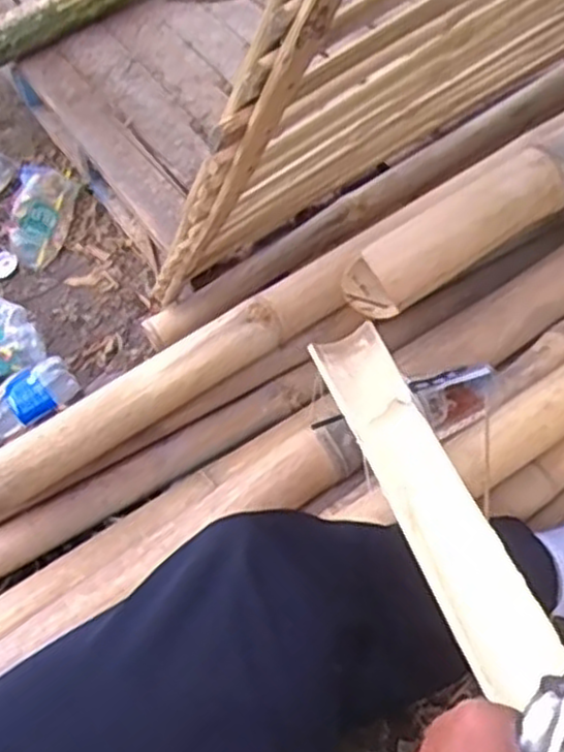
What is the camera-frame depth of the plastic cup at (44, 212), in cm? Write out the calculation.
Edge pixels: (54, 169), (26, 268)
Real size across the view ≈ 16.8 cm
Apparent size = √((54 − 26)² + (268 − 169)²) = 103 px
Focal length ≈ 770 px
Distance from the camera = focal length × real size ÷ apparent size = 770 × 16.8 ÷ 103 = 125.6 cm
